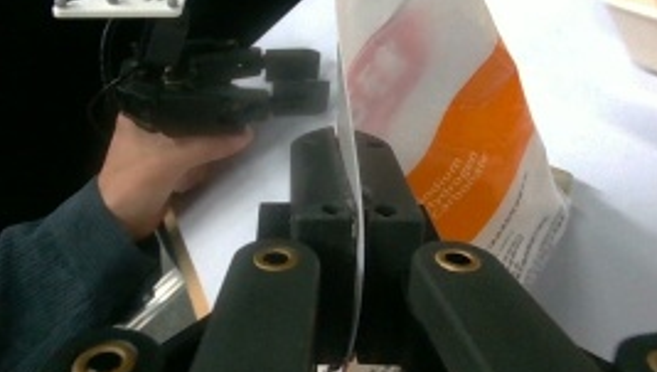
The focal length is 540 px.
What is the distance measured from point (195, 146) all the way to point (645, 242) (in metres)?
0.252

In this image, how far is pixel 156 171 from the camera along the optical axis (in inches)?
13.90

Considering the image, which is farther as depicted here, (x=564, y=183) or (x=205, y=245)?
(x=205, y=245)

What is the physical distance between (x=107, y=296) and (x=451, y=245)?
344mm

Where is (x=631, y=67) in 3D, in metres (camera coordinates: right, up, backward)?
(0.144, 0.057, -0.265)

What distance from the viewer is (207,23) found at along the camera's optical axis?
1.068 m

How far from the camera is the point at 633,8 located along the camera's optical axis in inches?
8.38

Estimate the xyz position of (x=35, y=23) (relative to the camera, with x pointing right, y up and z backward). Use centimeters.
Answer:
(-55.3, 30.6, -94.6)

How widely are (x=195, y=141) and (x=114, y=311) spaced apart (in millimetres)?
138

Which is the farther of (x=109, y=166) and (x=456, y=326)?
(x=109, y=166)

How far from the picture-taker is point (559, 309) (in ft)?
0.725

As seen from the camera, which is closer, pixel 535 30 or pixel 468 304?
pixel 468 304

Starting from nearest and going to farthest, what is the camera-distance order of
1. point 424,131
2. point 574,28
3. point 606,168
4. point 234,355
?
point 234,355
point 424,131
point 606,168
point 574,28

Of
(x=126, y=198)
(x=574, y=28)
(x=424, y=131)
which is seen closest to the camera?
(x=424, y=131)

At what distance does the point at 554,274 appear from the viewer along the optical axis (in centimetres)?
23.0

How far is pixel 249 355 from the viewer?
5.6cm

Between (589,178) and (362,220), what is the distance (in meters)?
0.196

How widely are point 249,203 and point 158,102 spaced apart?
9.4 centimetres

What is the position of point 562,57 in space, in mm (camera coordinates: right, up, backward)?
(124, 69, -292)

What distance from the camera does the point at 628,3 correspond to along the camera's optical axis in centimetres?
21.5

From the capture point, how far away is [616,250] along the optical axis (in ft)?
0.728

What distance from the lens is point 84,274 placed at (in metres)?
0.361

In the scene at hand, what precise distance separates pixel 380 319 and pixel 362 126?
52 mm
